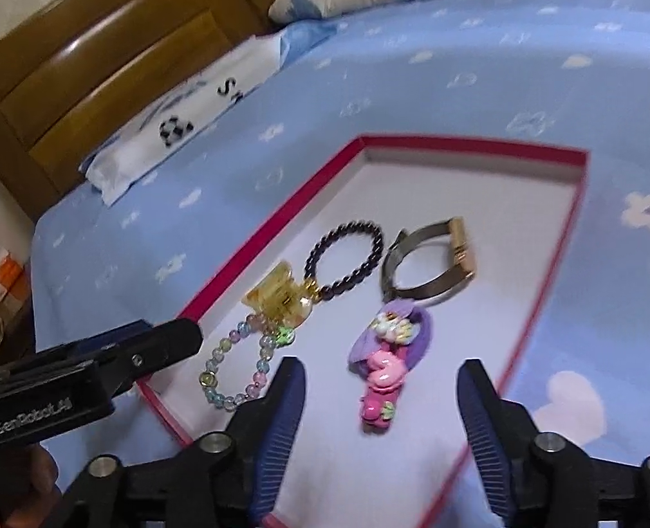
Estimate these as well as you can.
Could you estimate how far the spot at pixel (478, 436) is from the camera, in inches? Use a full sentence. The spot at pixel (478, 436) sits 3.5 in from the camera.
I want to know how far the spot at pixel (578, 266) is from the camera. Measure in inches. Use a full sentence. The camera is separated from the spot at pixel (578, 266) by 7.7 in.
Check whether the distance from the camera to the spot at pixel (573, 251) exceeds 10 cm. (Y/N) Y
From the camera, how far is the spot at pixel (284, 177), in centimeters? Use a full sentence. The range from the camera to the spot at pixel (284, 177) is 44.0 cm.
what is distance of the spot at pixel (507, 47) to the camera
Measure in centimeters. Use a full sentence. The spot at pixel (507, 47) sits 43.9 cm from the camera.
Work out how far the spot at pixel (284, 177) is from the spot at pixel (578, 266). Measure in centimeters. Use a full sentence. The actual distance between the spot at pixel (284, 177) and the spot at pixel (578, 266) is close to 32.7 cm.
